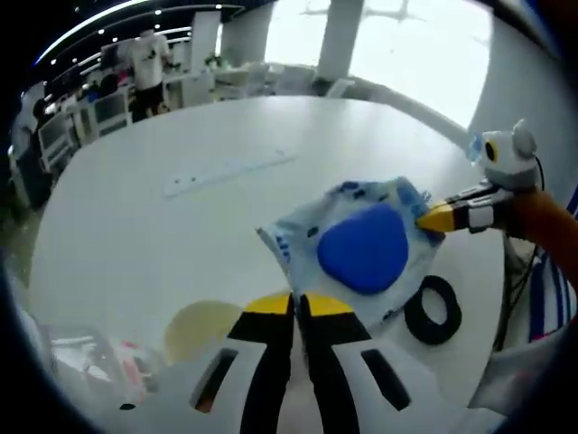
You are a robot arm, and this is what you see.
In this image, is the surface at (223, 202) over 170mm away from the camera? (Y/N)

Y

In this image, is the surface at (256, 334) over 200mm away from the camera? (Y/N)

N

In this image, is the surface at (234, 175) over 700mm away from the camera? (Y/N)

N

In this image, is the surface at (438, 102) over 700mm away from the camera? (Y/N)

Y

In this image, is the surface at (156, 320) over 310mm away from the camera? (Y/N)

N

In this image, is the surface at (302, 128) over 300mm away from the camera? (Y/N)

Y

